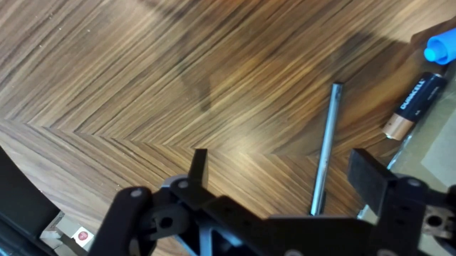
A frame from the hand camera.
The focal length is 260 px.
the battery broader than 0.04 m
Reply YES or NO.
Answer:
NO
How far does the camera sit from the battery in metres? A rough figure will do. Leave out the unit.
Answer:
0.17
